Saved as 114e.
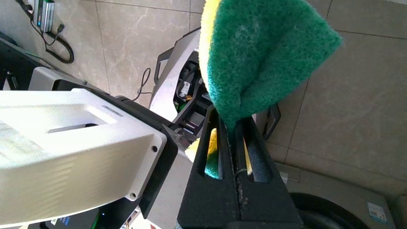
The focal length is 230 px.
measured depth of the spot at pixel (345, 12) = 873mm.
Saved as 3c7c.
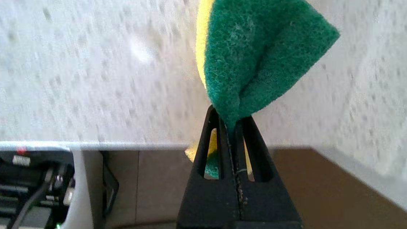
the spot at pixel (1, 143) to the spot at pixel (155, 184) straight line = 1037mm.
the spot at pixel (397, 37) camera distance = 143mm.
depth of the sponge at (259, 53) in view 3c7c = 104mm.
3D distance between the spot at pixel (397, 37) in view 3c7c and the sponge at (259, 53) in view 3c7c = 105mm.
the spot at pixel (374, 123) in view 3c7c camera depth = 152mm.
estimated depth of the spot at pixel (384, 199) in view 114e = 1083mm.
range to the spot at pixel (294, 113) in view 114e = 1104mm.
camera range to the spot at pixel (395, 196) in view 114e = 1061mm.
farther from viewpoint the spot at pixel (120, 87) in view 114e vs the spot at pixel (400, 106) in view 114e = The spot at pixel (120, 87) in view 114e.
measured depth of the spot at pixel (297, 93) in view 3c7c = 159mm.
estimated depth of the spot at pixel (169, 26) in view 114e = 1180mm.
